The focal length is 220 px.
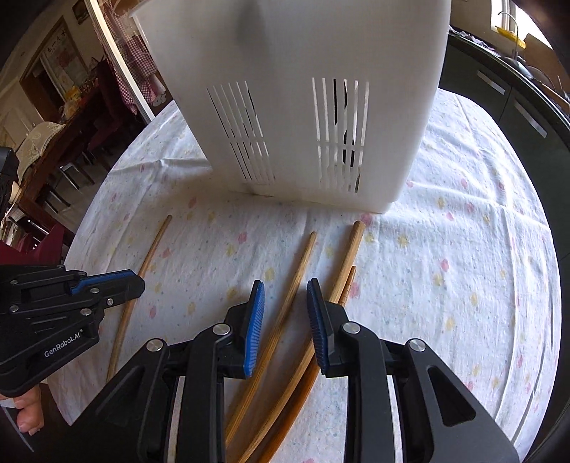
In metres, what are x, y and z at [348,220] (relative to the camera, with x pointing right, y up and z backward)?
(0.045, 0.010, -0.146)

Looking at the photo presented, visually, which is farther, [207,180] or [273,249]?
[207,180]

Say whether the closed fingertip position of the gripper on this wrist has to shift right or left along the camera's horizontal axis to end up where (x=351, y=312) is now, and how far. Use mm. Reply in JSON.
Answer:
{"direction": "right", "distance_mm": 39}

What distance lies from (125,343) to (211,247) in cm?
11.2

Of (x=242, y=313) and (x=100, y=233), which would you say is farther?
(x=100, y=233)

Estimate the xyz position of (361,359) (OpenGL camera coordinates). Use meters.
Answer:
(0.026, -0.041, -0.061)

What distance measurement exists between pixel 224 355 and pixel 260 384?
57mm

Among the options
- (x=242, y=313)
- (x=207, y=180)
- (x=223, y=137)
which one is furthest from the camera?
(x=207, y=180)

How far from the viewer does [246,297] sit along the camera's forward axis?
0.438 ft

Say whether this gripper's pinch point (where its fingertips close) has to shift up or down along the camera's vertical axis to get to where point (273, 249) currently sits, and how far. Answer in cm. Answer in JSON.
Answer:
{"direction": "up", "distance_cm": 2.7}

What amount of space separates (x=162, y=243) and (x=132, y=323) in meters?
0.073

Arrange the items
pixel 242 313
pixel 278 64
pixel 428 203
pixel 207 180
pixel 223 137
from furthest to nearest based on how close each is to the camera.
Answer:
pixel 207 180
pixel 428 203
pixel 223 137
pixel 242 313
pixel 278 64

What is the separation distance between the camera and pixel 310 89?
0.078 meters

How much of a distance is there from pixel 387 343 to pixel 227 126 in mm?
133

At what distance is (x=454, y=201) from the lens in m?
0.138

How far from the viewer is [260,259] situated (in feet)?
0.472

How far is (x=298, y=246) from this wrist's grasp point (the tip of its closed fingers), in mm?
34

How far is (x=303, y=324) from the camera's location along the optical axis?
12.0 cm

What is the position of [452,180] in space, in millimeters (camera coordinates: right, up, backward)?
(150, 49, -148)

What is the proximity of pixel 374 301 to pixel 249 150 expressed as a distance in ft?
0.385

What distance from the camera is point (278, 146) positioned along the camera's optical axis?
0.379ft

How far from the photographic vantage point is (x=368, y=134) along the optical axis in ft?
0.294

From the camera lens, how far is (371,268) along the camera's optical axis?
0.129 m

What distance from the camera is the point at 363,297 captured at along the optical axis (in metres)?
0.121

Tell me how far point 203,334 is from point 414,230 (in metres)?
0.142

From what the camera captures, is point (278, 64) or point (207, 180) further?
point (207, 180)

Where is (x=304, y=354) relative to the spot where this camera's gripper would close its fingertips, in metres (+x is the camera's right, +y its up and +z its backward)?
(0.011, -0.031, 0.018)
